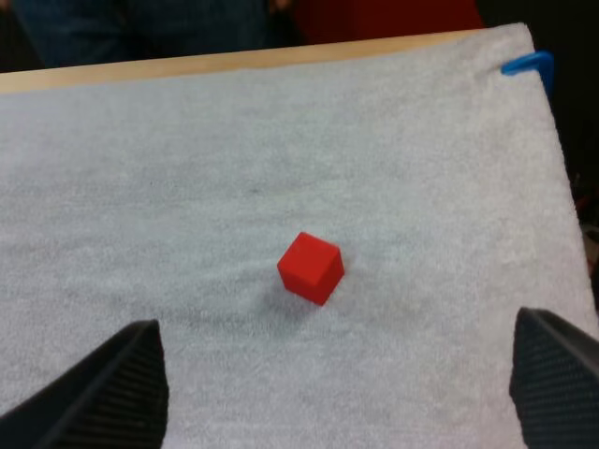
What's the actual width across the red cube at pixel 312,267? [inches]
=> 2.1 inches
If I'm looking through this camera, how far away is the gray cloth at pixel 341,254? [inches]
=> 20.1 inches
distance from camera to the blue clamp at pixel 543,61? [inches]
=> 23.6 inches
